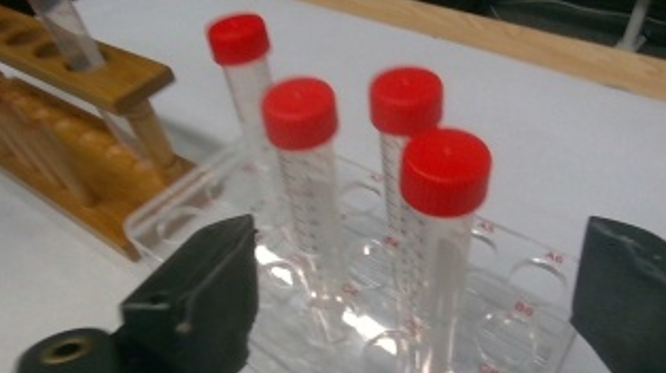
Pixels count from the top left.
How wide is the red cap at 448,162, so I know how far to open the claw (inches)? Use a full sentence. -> The real width of the red cap at 448,162 is roughly 0.8 in.
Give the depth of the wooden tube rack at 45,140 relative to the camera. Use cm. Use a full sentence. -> The distance between the lens and the wooden tube rack at 45,140 is 23.0 cm.
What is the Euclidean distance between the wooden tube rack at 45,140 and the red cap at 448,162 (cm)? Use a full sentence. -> The distance from the wooden tube rack at 45,140 to the red cap at 448,162 is 22.2 cm.
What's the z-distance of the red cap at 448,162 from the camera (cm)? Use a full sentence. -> In camera coordinates, the red cap at 448,162 has a depth of 10.2 cm.
